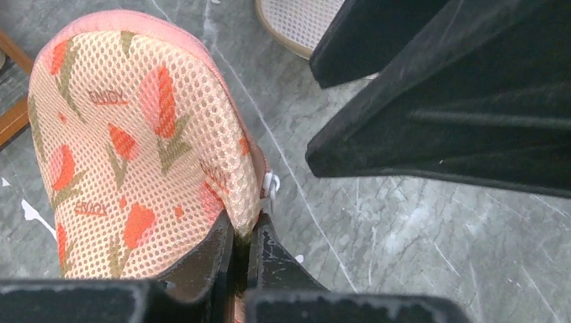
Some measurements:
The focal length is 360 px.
Operator: Which one is deeper in the image, the surface at (x=425, y=172) or the surface at (x=417, y=230)?
Robot: surface at (x=417, y=230)
Operator: Which one is deeper in the image, the surface at (x=341, y=280) or the surface at (x=527, y=35)?
Robot: surface at (x=341, y=280)
Operator: Which one is deeper in the image, the surface at (x=493, y=232) or the surface at (x=112, y=183)?
Robot: surface at (x=493, y=232)
Operator: From the surface at (x=341, y=280), how far is the surface at (x=417, y=230)? [metres] Number only.
Robot: 0.075
